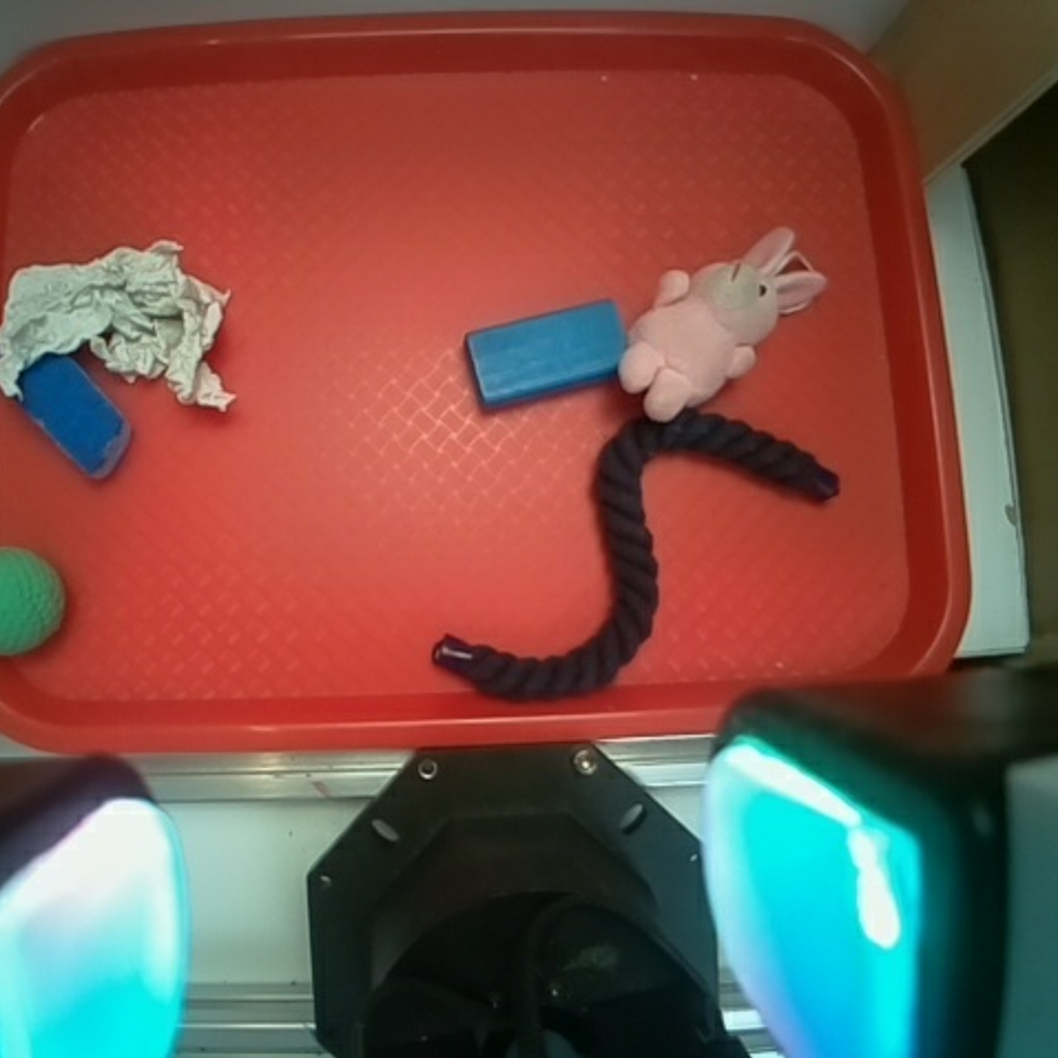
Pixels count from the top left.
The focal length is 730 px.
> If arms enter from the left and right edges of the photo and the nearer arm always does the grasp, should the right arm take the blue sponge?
No
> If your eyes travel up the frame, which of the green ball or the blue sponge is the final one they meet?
The blue sponge
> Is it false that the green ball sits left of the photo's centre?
No
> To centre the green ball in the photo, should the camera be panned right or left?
Left
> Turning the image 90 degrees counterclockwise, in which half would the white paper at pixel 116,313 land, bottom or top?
Bottom
